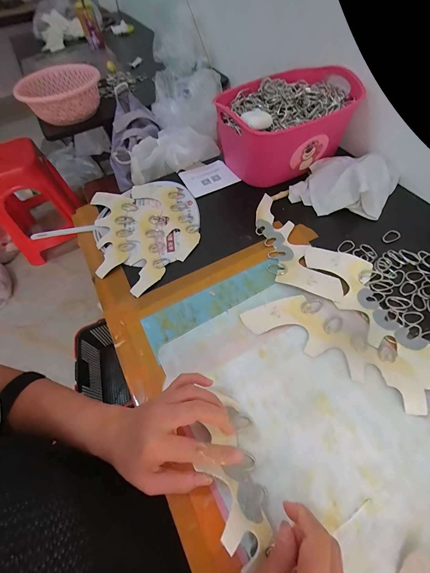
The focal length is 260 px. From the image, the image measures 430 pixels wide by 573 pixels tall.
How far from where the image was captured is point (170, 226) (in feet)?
1.63

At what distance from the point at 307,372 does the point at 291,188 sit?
1.164 ft

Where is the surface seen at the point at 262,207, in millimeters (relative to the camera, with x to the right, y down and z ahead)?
(87, -145, 485)

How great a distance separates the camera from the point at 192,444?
9.66 inches

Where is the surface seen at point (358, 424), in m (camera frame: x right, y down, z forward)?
(0.162, 0.156, 0.298)

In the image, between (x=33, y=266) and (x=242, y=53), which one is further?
(x=33, y=266)

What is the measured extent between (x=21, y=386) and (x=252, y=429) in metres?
0.29

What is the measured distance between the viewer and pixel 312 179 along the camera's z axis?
523 millimetres

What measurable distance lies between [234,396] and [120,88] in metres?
0.81

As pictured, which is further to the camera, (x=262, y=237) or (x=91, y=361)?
(x=91, y=361)

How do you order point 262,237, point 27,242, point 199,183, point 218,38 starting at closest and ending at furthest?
point 262,237 < point 199,183 < point 218,38 < point 27,242

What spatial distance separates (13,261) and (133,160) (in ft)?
4.42

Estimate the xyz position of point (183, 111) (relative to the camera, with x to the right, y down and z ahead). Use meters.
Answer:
(-0.085, -0.479, 0.723)

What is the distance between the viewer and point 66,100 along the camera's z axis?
0.69 m

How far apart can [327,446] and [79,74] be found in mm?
1108

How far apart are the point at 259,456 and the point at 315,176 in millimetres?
490

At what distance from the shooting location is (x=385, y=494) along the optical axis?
0.867ft

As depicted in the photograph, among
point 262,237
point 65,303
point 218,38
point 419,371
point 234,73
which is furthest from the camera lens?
point 65,303

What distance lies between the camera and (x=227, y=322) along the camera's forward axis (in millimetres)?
382

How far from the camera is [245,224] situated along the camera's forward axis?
19.08 inches

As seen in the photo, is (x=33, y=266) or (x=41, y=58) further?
(x=33, y=266)

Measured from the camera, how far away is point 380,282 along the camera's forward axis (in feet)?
1.30

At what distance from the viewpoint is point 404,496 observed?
262 millimetres
